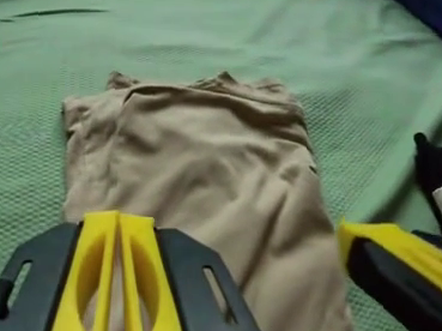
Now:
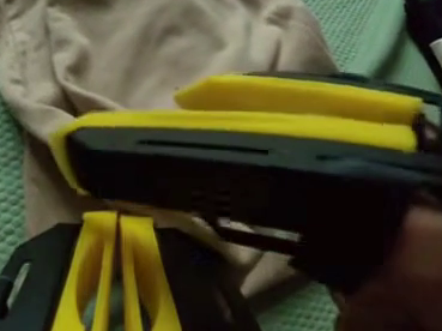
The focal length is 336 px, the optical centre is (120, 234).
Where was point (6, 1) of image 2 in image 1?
[85, 137]
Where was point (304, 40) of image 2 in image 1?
[304, 195]
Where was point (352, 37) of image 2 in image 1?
[358, 190]
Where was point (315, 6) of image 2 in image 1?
[331, 162]
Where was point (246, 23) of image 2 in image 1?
[260, 178]
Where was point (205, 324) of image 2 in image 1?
on the gripper
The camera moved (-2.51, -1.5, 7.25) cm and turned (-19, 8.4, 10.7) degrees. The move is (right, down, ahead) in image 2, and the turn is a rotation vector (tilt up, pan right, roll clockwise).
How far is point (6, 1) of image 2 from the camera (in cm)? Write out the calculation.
In image 1: (85, 137)
Lens distortion: too large to triangulate
Depth by eye ≈ 21.6 cm
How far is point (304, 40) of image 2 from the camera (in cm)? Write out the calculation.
In image 1: (304, 195)
Lens distortion: too large to triangulate
Depth by eye ≈ 20.6 cm
